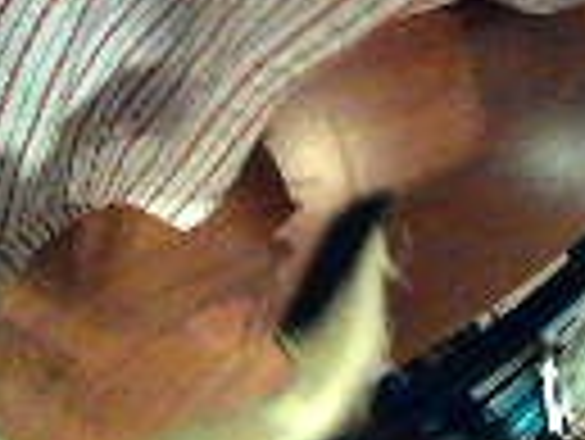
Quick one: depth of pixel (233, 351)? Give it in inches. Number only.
4.8

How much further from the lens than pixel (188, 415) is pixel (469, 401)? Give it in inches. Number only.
4.2

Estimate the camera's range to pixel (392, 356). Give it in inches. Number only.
5.4

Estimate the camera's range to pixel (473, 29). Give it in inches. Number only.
4.1

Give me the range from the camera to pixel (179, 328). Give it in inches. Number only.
4.6

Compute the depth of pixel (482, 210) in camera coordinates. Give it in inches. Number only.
4.9

